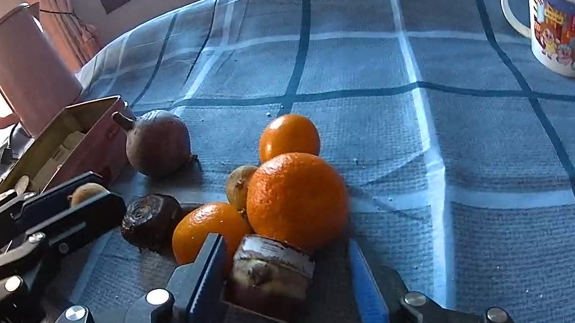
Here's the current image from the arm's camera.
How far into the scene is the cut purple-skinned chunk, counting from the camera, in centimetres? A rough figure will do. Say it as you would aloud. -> Ten centimetres.
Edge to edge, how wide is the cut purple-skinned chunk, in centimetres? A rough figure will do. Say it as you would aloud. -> Three centimetres.
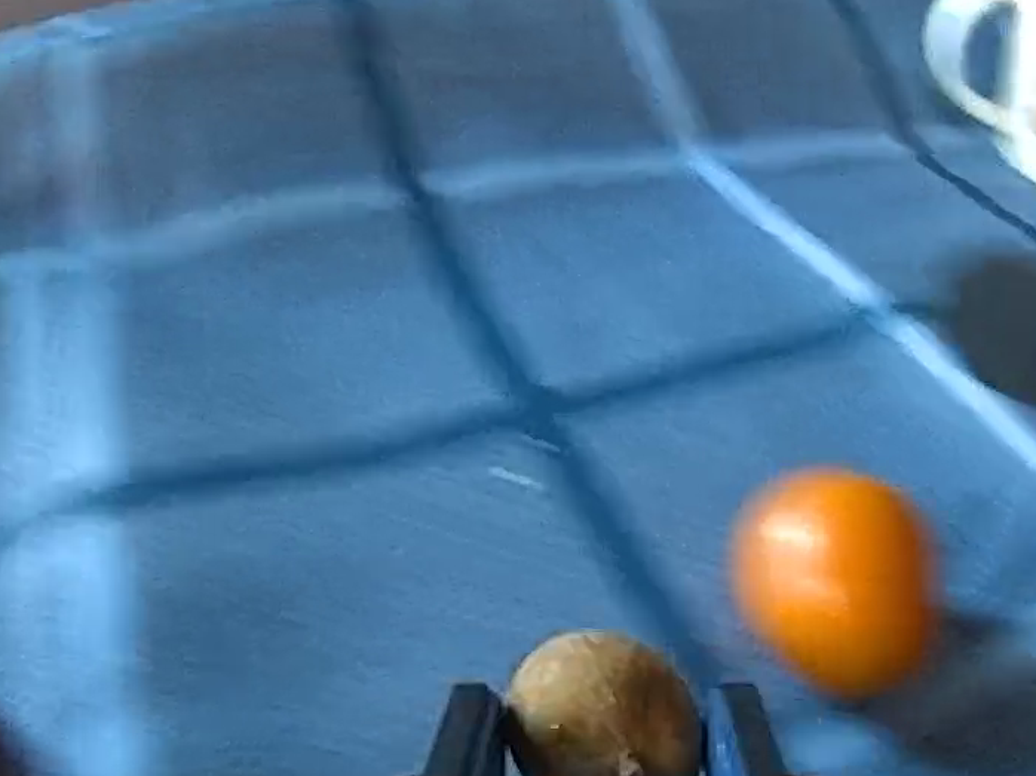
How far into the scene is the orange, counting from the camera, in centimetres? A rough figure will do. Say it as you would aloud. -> Fifteen centimetres.
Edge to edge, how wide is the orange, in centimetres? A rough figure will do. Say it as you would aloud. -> Four centimetres.
